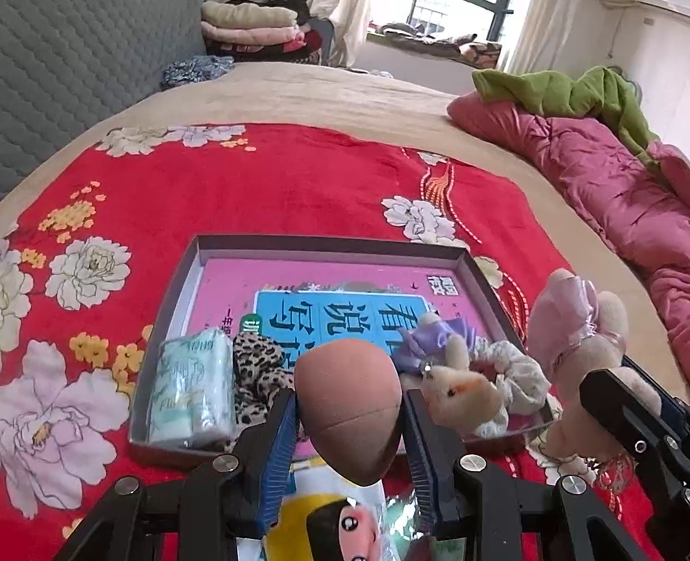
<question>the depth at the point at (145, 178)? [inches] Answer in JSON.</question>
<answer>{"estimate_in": 16.9}</answer>
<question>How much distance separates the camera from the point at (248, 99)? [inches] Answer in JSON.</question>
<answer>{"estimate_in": 32.6}</answer>
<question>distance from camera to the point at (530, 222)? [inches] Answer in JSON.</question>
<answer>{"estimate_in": 21.2}</answer>
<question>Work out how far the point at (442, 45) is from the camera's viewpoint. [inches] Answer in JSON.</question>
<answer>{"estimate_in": 89.6}</answer>
